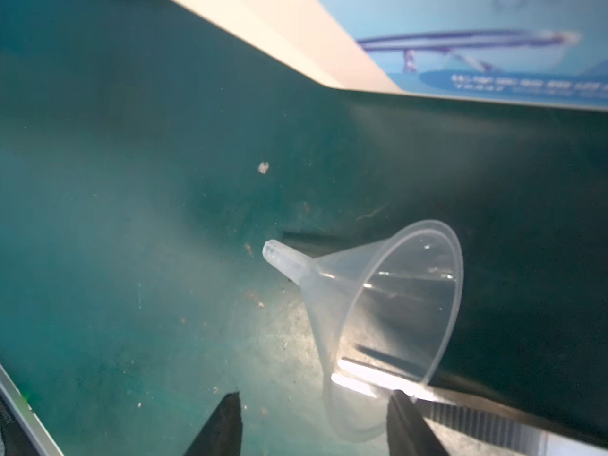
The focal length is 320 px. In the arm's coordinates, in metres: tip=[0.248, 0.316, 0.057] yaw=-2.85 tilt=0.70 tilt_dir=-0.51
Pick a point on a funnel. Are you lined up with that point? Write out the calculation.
Funnel: at (382, 292)
Going straight down, the gripper lands at: (355, 358)
Error right in the picture ≈ 0.011 m
Error up in the picture ≈ 0.027 m
Picture right, in the arm's axes = (cos(yaw), sin(yaw)) = (cos(-2.85), sin(-2.85)) = (-0.958, -0.287)
Picture up, in the arm's axes = (-sin(yaw), cos(yaw)) = (0.287, -0.958)
Move = error right · picture right + error up · picture up = 0.011 · (-0.958, -0.287) + 0.027 · (0.287, -0.958) = (-0.003, -0.029) m
Goal = tip + move = (0.248, 0.316) + (-0.003, -0.029) = (0.245, 0.287) m
Distance to move = √((-0.003)² + (-0.029)²) = 0.029 m
Lined up (within 0.02 m)? 0.029 ≥ 0.02, so no
